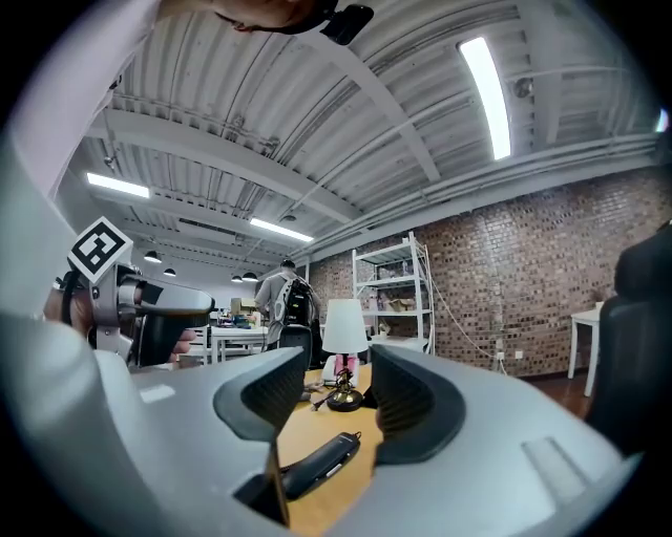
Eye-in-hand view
Find which of the point at (279, 209) and the point at (456, 297) lies farther from the camera.
=> The point at (279, 209) is further.
Please tell me the depth of the point at (406, 278) as seen from the camera. Answer in meters.
=> The camera is 1.80m from the point at (406, 278).
How far from the camera would you say the point at (447, 306) is, in meters?
=> The depth is 1.87m.
If I drew a straight line from the point at (456, 297) to the point at (447, 306), how long would it be, in meters?
=> I'd say 0.17m.
Compare the depth of the point at (303, 218) and the point at (310, 135). Which is farther?
=> The point at (303, 218) sits farther back.
I'd like to know the distance between the point at (260, 329) and the point at (303, 218). Answer in meters.
=> Looks like 2.34m.
depth of the point at (260, 329)
Answer in meters.
=> I'd estimate 1.94m.
